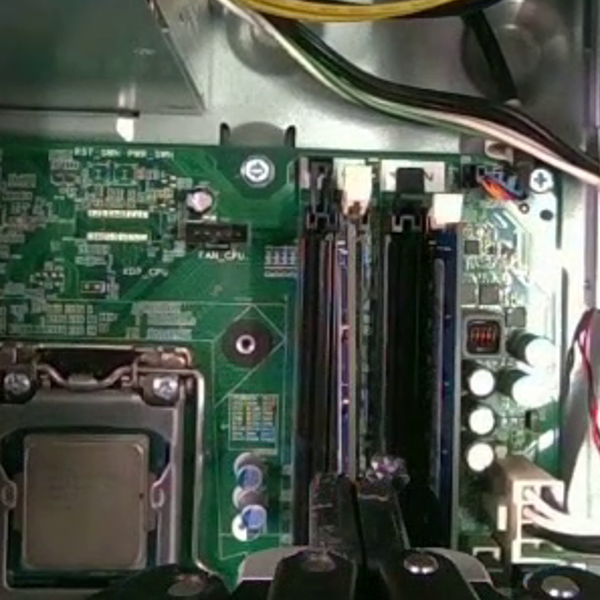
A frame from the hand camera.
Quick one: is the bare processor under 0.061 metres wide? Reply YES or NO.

YES

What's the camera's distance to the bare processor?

Roughly 0.191 metres

